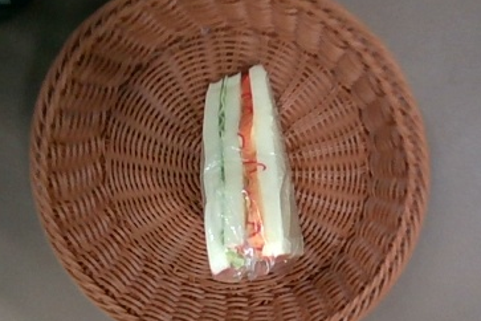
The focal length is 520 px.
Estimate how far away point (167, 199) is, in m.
0.426
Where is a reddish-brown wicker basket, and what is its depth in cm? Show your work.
Pixel: (119, 106)
Endpoints: (32, 164), (428, 164)
Apparent size = 428 − 32 = 396 px
Physical size ≈ 29.1 cm
Depth = focal length × physical size ÷ apparent size = 520 × 29.1 ÷ 396 = 38.2 cm
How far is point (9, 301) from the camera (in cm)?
47.3
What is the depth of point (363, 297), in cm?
38.5
